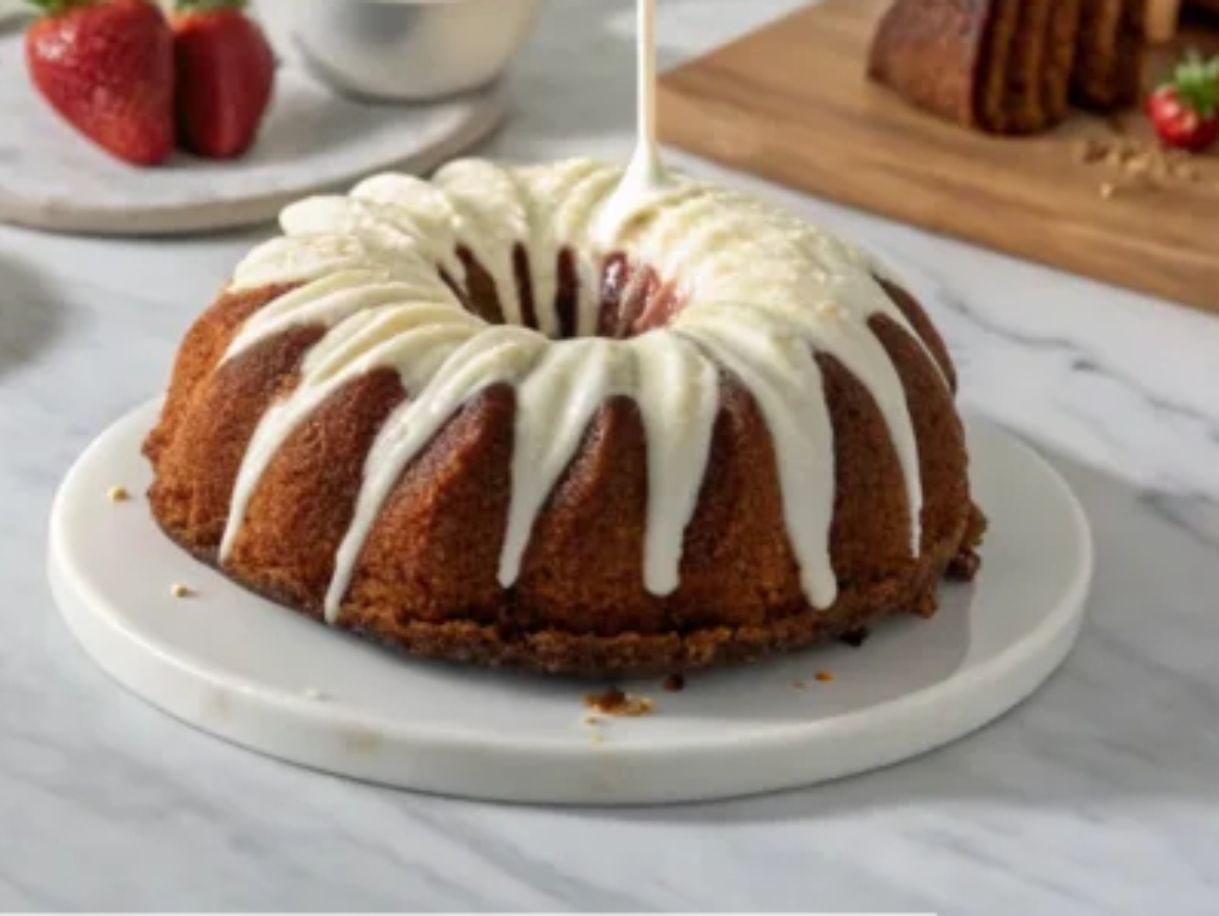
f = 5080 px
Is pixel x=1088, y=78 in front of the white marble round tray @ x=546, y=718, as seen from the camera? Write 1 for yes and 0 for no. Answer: 0
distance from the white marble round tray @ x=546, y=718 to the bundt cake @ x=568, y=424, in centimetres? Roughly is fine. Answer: 8 cm.
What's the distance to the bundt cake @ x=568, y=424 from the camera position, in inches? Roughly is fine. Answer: 55 in.
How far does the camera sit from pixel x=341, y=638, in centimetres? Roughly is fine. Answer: 144 cm.
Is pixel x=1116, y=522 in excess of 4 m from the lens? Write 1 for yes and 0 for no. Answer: 0
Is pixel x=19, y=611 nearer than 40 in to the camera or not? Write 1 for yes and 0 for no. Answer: 0
